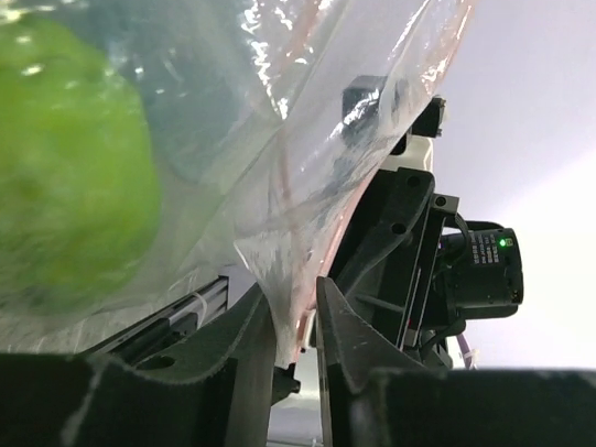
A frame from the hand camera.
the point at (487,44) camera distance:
72.9 cm
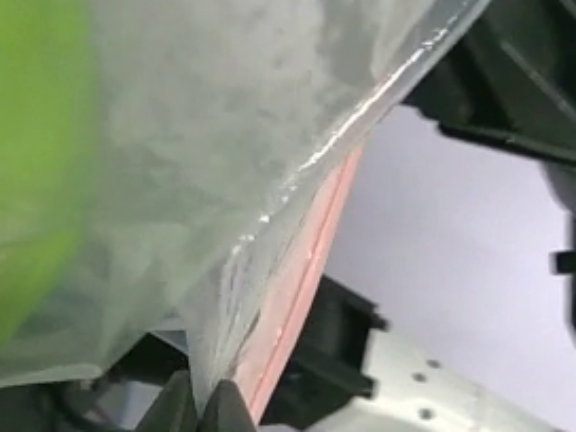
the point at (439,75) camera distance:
23.0 cm
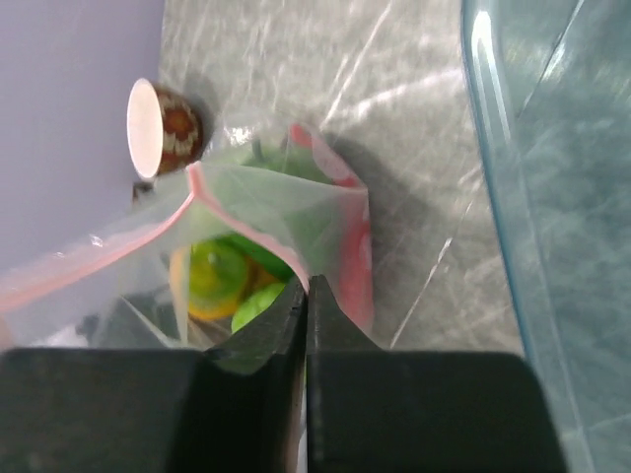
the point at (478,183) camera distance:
24.6 cm
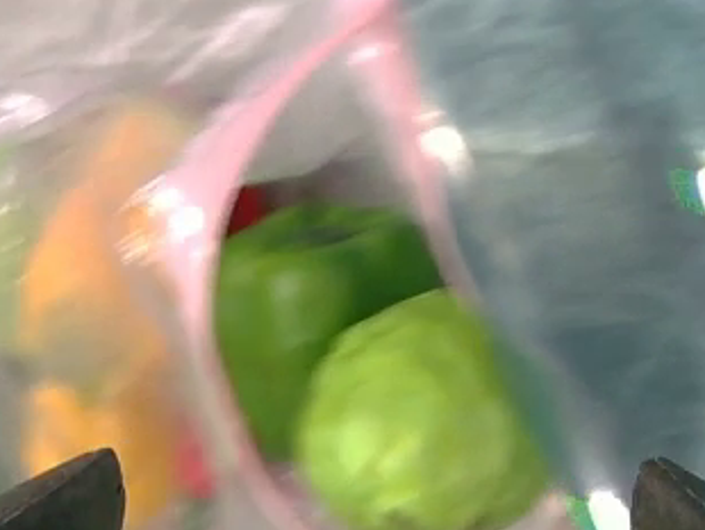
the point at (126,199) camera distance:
30.8 cm
